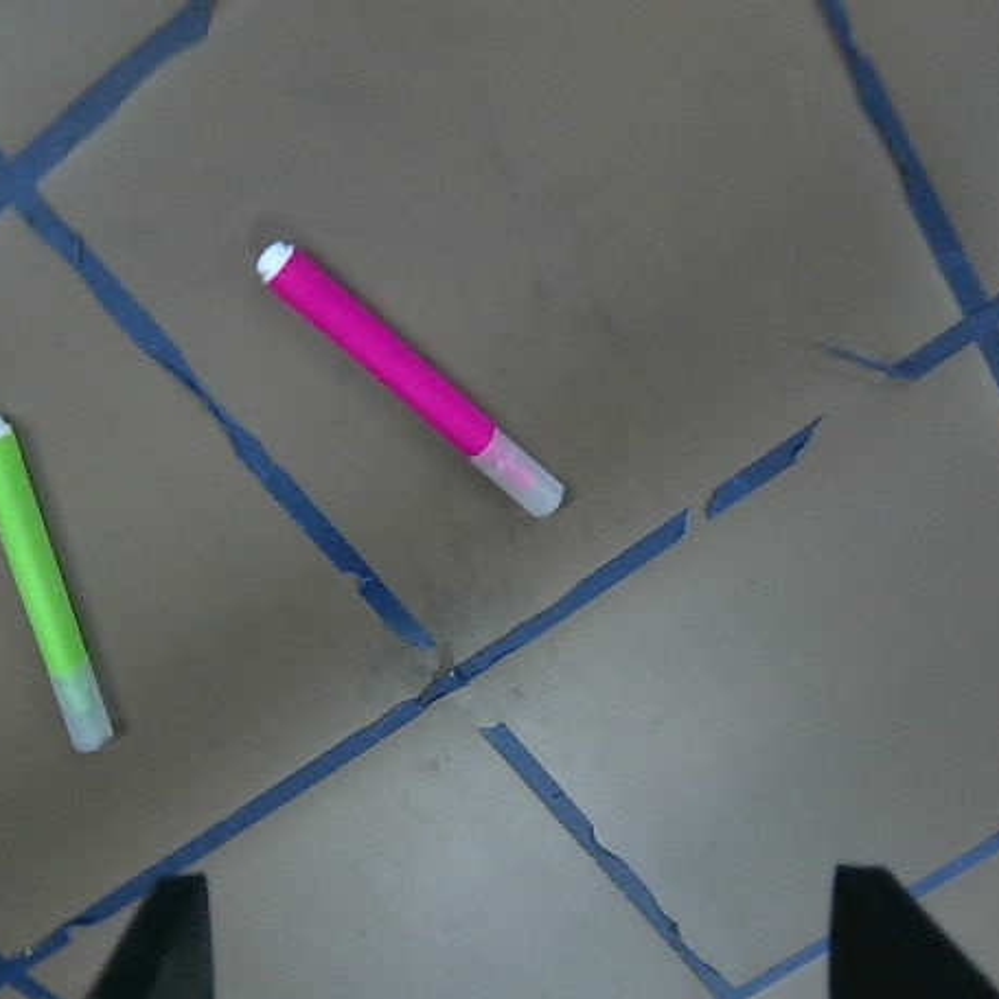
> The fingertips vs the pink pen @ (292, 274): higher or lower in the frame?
lower
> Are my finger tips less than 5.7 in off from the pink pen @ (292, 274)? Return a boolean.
false
